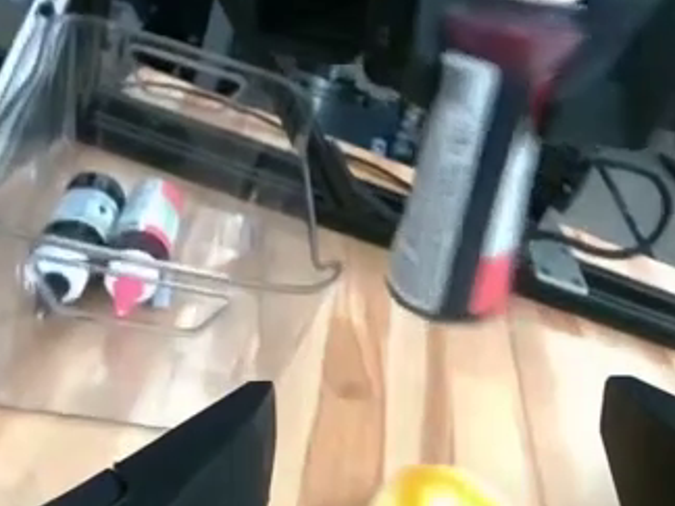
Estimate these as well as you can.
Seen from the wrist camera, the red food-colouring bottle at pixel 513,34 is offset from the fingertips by 15 mm right.
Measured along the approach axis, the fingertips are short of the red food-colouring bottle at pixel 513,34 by 61 mm.
